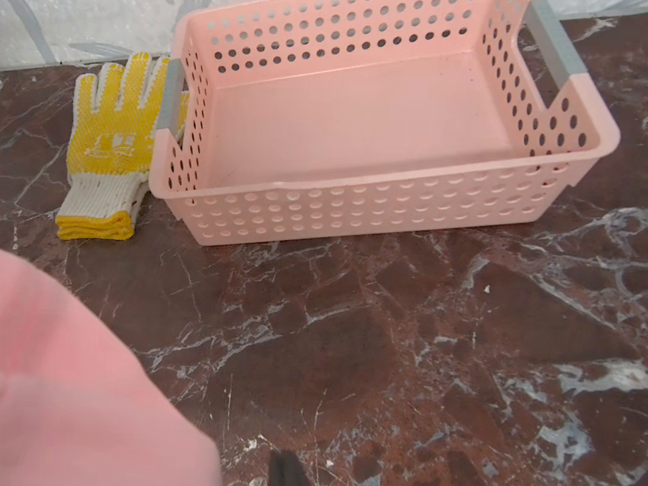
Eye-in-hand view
* **foreground pick, the point at (482,229) vs the point at (563,160):** point at (563,160)
* **distance from camera to the point at (437,6) (cm):** 40.3
* **the point at (589,219) range from camera (cm):** 35.1
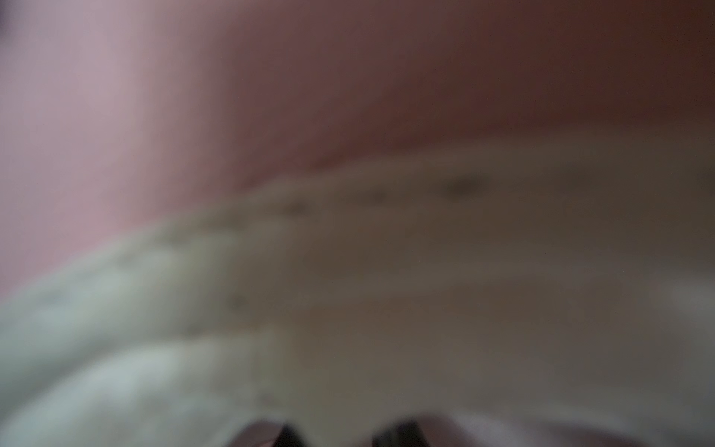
* **distance from camera to the point at (388,405) (cm):** 6.2
* **the point at (391,431) range from camera (cm):** 6.9
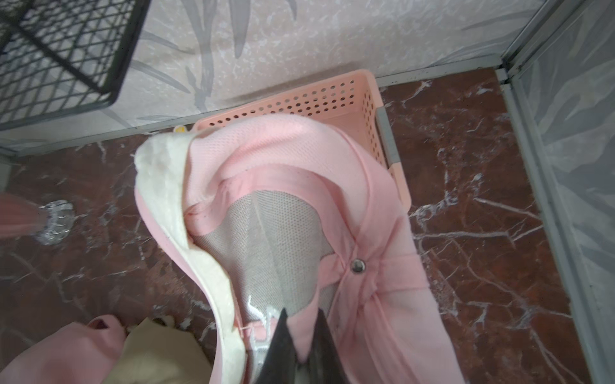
* **distance from camera to the point at (523,140) (cm):** 33.8
* **the point at (428,29) range from camera (cm):** 34.4
